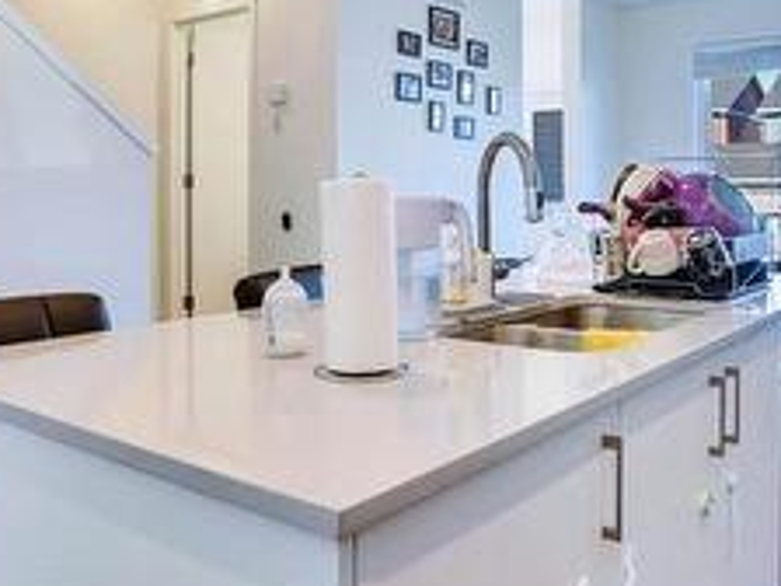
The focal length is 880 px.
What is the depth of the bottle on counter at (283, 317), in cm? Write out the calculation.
Edge pixels: (284, 266), (287, 357)
Actual span ≈ 16.4 cm
Span in the image = √((287 - 284)² + (357 - 266)²) = 91 px
Distance = focal length · actual span / span in the image = 880 · 16.4 / 91 = 158.6 cm
